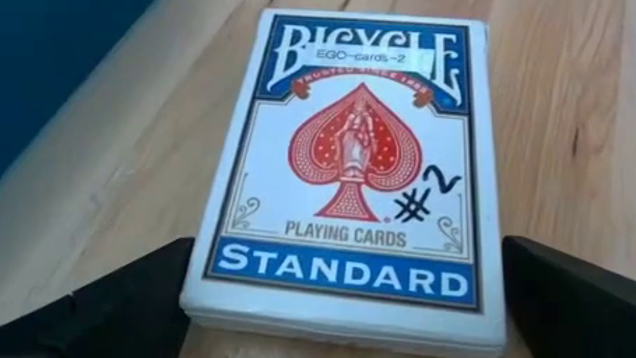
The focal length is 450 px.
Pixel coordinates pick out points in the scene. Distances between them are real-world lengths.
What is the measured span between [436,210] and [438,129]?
0.071ft

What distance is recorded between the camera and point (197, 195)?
4.91 inches

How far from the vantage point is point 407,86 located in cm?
11.4

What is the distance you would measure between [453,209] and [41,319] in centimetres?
7.7

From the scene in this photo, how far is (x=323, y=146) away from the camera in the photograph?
0.106m

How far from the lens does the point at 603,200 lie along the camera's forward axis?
119mm

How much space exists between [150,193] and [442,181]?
0.257 ft

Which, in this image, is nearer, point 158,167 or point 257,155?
point 257,155

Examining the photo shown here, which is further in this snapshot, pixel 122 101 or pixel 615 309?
pixel 122 101

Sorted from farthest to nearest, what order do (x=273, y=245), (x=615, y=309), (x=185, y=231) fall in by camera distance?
(x=185, y=231) → (x=273, y=245) → (x=615, y=309)

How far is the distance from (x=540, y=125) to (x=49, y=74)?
0.146 metres

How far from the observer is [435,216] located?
9.6 cm

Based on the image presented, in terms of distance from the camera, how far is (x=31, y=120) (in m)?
0.133

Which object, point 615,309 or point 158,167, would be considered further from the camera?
point 158,167

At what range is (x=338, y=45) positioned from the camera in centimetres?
12.3

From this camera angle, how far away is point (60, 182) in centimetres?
12.8

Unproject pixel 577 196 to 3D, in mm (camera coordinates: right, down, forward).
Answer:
(69, 5, 120)

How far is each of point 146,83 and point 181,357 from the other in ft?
0.289

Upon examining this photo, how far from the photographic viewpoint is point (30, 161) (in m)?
0.133

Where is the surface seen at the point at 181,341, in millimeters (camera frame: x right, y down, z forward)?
(-28, 34, 93)

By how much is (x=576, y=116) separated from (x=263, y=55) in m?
0.094

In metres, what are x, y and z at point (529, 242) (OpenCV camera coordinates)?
(0.046, 0.014, 0.099)

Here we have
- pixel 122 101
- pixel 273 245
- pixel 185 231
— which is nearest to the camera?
pixel 273 245
